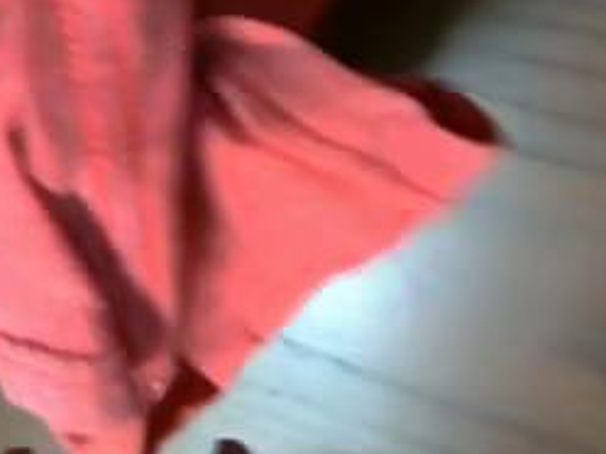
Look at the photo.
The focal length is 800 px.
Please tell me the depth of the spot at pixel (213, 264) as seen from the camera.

Its depth is about 0.160 m.

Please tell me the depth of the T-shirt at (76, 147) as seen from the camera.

Its depth is about 0.124 m.

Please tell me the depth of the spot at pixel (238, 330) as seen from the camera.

Its depth is about 0.172 m.

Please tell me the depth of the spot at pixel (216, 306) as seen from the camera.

Its depth is about 0.166 m.

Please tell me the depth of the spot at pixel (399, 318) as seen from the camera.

Its depth is about 0.212 m.

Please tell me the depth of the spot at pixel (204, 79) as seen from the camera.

Its depth is about 0.135 m.

